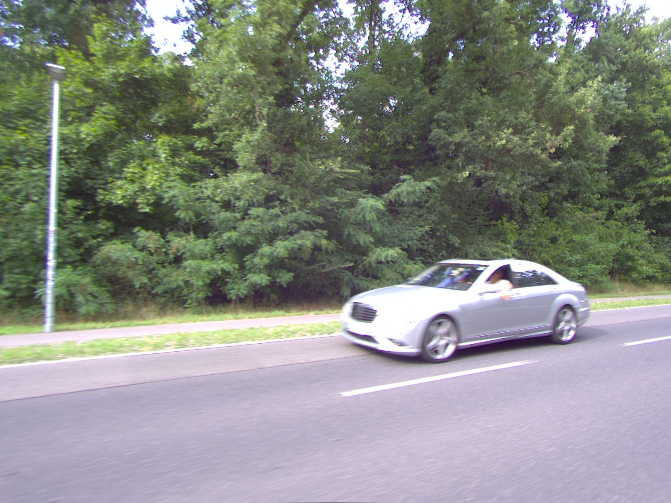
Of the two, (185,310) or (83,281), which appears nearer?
(83,281)

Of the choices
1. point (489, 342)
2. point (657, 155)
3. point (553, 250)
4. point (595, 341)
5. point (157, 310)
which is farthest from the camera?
point (657, 155)

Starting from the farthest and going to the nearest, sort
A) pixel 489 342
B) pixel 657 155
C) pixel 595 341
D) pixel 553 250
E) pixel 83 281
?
pixel 657 155 → pixel 553 250 → pixel 83 281 → pixel 595 341 → pixel 489 342

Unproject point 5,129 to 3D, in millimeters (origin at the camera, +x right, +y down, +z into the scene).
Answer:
(-9131, -3248, 11433)

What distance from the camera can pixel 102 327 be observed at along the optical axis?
350 inches

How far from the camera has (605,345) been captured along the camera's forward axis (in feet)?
23.2

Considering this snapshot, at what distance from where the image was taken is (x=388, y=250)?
13574 mm

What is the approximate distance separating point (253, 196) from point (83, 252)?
5.26 meters

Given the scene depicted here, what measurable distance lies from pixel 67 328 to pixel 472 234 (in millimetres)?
17527

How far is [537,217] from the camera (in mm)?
21294

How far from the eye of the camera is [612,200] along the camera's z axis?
1128 inches

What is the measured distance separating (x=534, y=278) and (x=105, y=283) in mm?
11233

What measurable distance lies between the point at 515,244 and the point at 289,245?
13803 mm

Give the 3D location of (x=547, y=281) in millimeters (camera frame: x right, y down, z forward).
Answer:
(3829, 520, 7457)

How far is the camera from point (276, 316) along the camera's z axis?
1102 centimetres

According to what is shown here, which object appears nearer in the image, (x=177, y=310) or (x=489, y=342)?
(x=489, y=342)

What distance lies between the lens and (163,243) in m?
13.3

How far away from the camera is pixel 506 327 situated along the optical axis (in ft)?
22.0

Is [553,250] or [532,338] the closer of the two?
[532,338]

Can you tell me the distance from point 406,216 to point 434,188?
1573mm

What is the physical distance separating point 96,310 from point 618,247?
1033 inches

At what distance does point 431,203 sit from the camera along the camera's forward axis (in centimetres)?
1731

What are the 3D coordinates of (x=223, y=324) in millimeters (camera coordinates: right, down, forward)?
(-2498, 1556, 9165)
